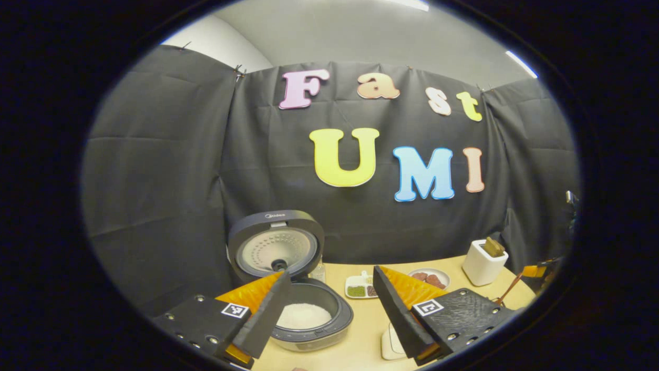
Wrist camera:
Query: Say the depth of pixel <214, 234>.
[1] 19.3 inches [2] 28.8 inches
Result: 2
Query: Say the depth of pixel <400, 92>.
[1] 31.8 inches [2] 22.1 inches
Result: 1
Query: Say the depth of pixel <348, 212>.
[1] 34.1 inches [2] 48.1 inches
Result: 1
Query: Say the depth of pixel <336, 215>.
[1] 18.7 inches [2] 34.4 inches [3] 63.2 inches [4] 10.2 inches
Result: 2
